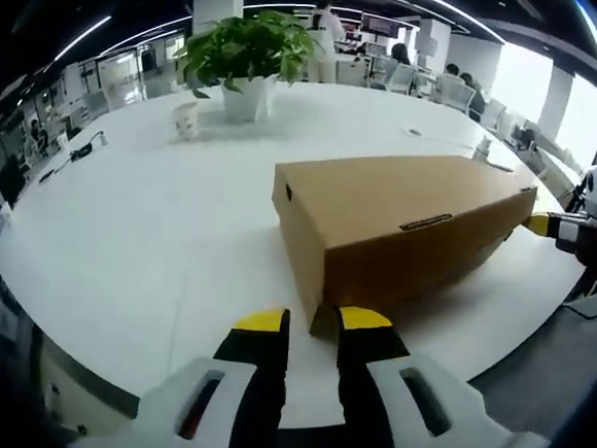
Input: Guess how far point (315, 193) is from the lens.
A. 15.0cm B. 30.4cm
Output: A.
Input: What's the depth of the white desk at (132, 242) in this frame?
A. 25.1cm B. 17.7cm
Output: A.
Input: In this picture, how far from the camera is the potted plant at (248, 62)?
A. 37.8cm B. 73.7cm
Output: A.
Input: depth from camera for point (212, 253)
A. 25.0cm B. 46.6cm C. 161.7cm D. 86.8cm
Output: A.
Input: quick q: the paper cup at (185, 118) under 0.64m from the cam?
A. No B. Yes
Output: B.
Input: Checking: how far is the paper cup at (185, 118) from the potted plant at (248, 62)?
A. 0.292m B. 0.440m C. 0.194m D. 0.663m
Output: C.
